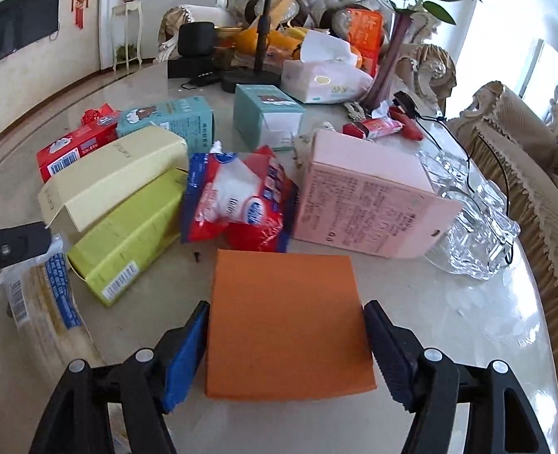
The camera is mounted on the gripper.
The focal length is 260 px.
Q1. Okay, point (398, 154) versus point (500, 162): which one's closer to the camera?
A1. point (398, 154)

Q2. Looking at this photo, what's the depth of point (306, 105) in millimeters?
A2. 359

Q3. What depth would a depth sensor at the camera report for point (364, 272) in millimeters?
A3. 158

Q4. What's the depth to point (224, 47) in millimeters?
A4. 455

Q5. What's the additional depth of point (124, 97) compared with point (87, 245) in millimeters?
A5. 233

